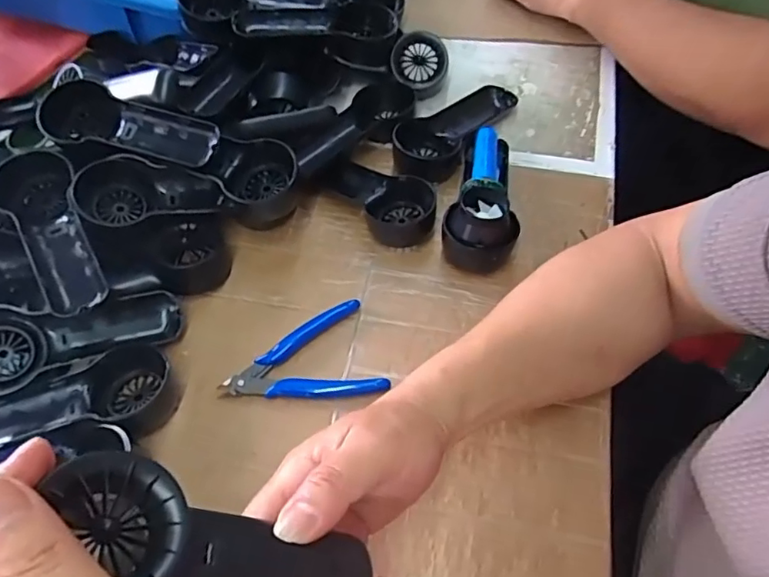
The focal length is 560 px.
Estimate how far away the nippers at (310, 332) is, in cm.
42.7
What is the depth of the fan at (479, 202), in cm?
47.8
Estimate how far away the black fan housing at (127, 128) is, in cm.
45.5
